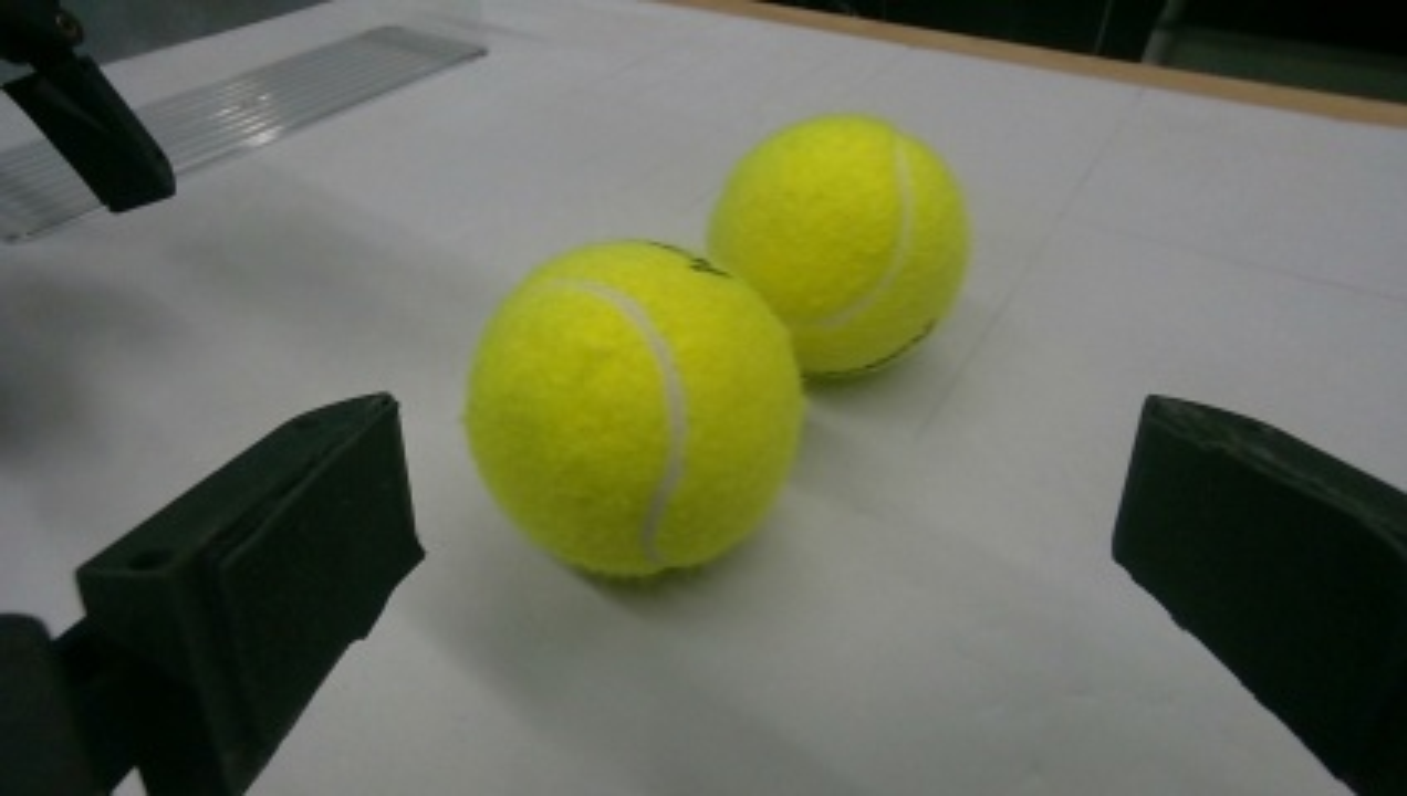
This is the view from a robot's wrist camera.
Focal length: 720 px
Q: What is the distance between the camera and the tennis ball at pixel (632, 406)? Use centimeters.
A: Around 11.9 cm.
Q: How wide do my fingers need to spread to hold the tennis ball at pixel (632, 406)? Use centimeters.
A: About 6.2 cm, judging by the image.
